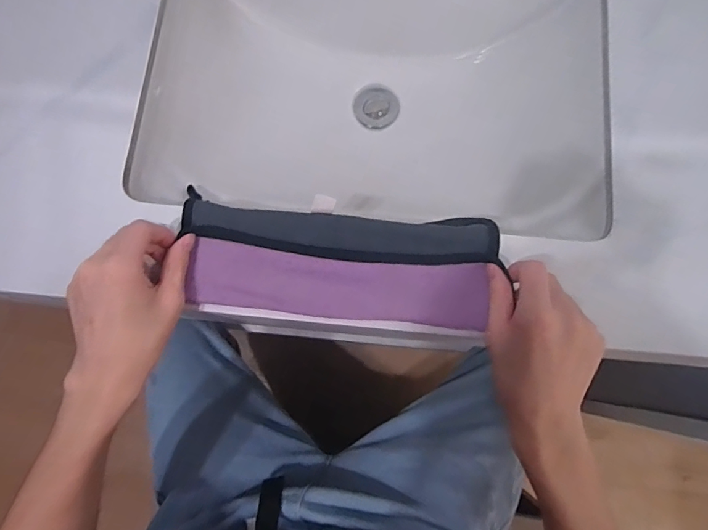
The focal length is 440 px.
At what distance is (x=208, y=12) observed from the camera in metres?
0.47

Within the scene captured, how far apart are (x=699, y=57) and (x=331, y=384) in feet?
3.49

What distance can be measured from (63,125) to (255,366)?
885mm

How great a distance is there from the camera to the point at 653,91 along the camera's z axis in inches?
15.84

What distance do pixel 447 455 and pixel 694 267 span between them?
371 millimetres

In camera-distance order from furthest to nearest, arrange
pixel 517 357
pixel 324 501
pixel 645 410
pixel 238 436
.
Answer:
pixel 645 410 > pixel 238 436 > pixel 324 501 > pixel 517 357

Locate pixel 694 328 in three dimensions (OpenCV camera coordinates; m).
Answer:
(0.282, 0.052, 0.362)

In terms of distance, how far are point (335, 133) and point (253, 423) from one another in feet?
1.39

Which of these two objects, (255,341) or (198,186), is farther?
(255,341)

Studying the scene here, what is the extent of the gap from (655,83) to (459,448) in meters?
0.48

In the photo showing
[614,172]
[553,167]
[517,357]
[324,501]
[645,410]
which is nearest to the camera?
[517,357]

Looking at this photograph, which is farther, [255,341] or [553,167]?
[255,341]

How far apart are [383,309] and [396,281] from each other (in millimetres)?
26

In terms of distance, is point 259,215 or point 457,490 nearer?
point 259,215

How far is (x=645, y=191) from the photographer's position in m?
0.39

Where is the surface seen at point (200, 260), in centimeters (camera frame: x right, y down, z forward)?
(-13.2, -0.3, 37.5)

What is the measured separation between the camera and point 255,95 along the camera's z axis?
0.53m

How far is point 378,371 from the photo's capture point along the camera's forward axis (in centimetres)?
122.9

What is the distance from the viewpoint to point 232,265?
37.6 cm

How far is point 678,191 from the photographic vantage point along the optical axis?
38.7 centimetres

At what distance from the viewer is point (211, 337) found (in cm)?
70.9

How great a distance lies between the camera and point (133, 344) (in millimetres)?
318

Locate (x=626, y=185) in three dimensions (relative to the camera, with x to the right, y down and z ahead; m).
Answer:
(0.245, -0.071, 0.392)
